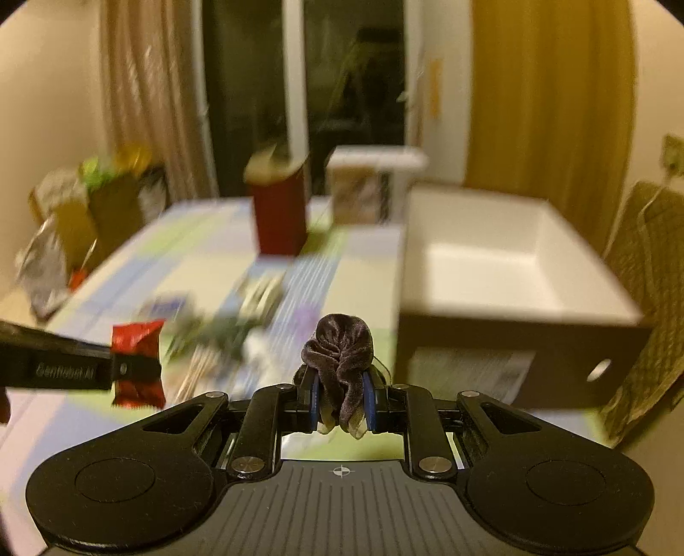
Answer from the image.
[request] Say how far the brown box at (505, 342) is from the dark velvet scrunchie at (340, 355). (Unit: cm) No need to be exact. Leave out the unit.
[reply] 16
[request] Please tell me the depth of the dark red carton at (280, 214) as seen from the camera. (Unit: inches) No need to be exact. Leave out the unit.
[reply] 19
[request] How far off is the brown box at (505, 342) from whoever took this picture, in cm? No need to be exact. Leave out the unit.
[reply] 22
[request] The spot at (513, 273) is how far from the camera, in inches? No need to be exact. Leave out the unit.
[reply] 19
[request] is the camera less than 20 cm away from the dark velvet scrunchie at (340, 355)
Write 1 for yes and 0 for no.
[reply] 1
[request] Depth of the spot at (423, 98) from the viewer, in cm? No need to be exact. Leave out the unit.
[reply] 113
